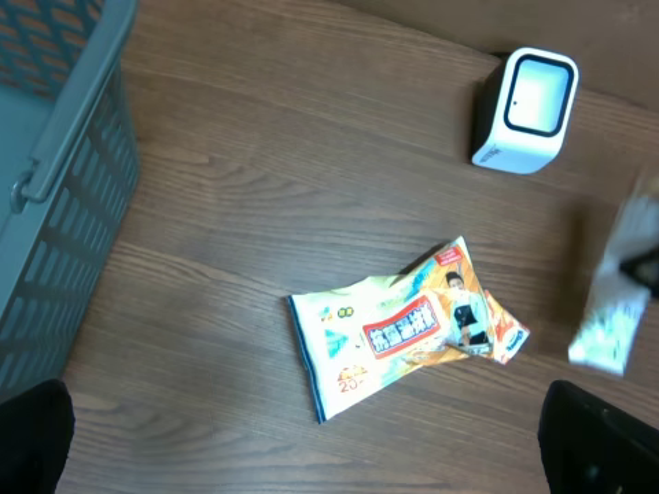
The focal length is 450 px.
Which sits further from the lens, the spot at (x=113, y=383) or the spot at (x=72, y=45)?
Answer: The spot at (x=113, y=383)
does the spot at (x=94, y=162) sit closer to the lens than the spot at (x=523, y=115) does
(Y/N)
Answer: Y
Is the spot at (x=262, y=287) located more distant from the camera compared to the spot at (x=508, y=28)? (Y/N)
Answer: N
depth from camera for the spot at (x=408, y=372)
Answer: 0.514 meters
Say how far the spot at (x=72, y=45) is from the spot at (x=94, y=162).
Answer: 0.122 meters
